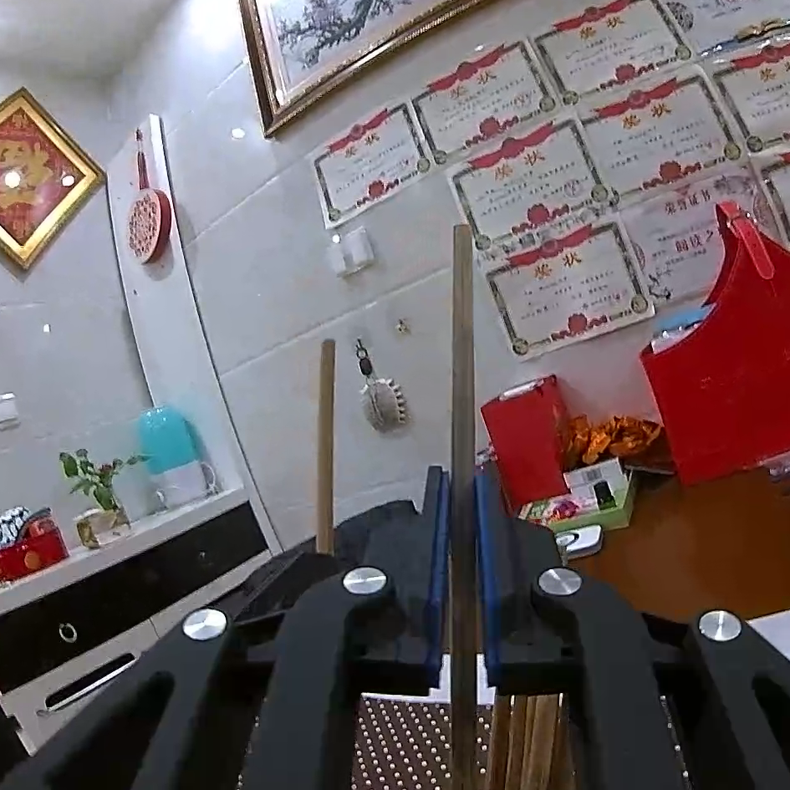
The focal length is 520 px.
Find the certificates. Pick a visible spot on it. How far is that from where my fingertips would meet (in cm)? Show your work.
Where the fingertips would meet: at (467, 492), depth ≈ 12.9 cm
Certificates: at (570, 290), depth ≈ 91.9 cm
Ahead = object depth − fingertip depth = 91.9 − 12.9 = 79.0 cm
Right of the fingertips ≈ 19.4 cm
Down from the fingertips ≈ -14.5 cm
Distance = √(ahead² + right² + down²) = √(79.0² + 19.4² + (-14.5)²) = 82.6 cm
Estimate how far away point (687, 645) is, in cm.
6.4
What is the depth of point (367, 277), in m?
1.089
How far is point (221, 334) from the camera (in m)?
1.303
